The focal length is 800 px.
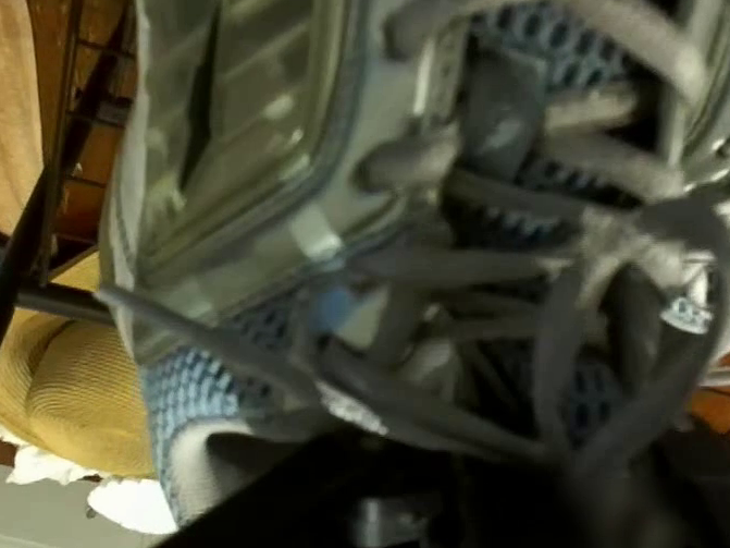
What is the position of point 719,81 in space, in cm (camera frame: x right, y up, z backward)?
(9.3, 5.0, -21.1)

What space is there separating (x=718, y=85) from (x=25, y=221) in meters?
0.310

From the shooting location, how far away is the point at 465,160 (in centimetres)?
10.8

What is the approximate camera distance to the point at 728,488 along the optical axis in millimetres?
101

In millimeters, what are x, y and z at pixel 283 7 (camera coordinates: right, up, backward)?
(-11, 35, -108)

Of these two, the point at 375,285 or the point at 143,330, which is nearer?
the point at 375,285

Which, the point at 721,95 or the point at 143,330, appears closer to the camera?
the point at 143,330

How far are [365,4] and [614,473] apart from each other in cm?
6.8

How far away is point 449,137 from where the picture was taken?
0.345 feet

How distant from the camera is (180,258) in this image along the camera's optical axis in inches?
4.87

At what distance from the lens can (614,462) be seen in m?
0.104

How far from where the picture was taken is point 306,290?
0.112 metres

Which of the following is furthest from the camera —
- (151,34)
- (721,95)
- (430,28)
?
(721,95)

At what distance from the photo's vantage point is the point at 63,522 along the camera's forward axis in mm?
1909

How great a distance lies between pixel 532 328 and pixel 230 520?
47 mm

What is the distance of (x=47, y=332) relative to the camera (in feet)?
2.457

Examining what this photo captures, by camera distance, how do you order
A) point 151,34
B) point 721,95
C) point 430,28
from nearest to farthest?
point 430,28, point 151,34, point 721,95

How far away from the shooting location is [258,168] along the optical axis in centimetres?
11.3

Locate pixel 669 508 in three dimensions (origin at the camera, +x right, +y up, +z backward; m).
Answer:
(0.038, -0.029, -0.097)

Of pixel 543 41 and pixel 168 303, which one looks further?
pixel 168 303

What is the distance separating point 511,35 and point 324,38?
0.079ft

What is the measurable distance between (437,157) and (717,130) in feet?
0.453

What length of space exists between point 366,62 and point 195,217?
0.037 metres
